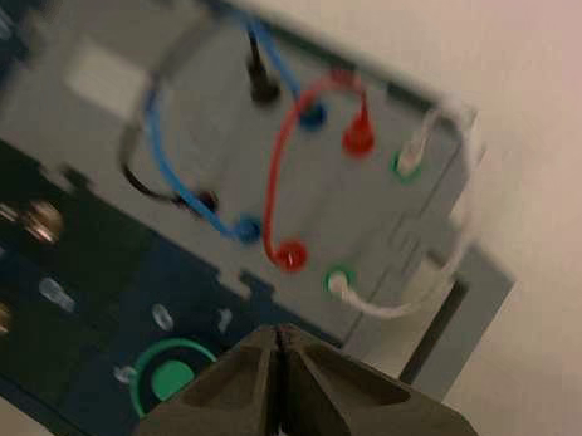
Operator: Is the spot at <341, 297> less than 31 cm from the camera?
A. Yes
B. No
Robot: A.
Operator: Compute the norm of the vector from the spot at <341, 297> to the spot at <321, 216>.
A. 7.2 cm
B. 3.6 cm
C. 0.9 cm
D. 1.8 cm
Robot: B.
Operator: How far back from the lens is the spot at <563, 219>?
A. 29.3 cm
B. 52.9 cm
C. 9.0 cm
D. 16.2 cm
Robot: A.
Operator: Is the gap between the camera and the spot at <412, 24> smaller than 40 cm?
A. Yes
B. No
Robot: A.
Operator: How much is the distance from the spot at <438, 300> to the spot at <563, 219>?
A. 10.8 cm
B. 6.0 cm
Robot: A.
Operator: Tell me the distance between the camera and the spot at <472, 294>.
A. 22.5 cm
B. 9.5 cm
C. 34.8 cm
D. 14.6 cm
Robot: A.
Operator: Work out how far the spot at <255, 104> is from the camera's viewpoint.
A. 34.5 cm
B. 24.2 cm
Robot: B.
